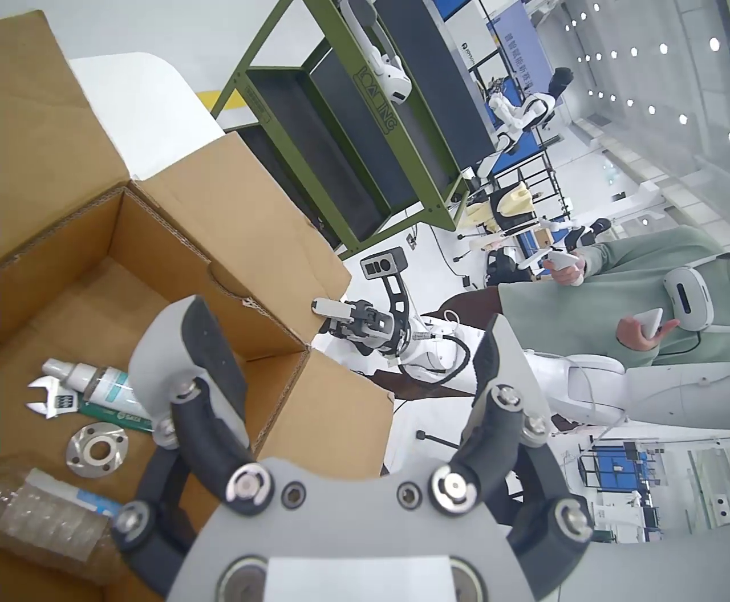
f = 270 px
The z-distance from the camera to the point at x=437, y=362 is 43 cm.
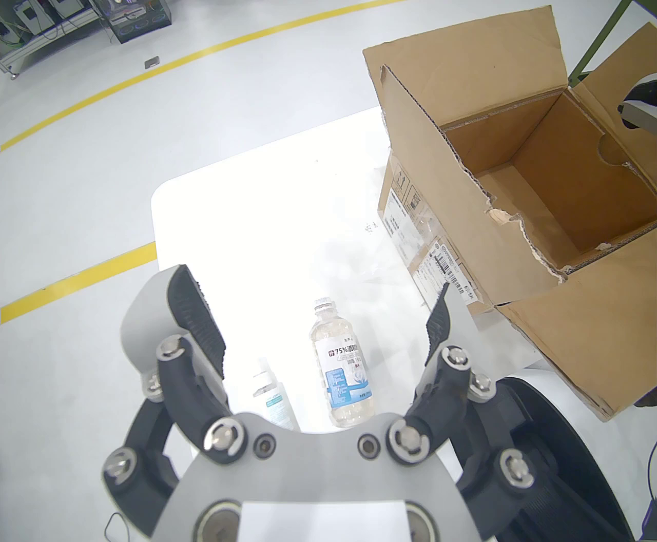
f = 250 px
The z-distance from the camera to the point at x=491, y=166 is 46 cm.
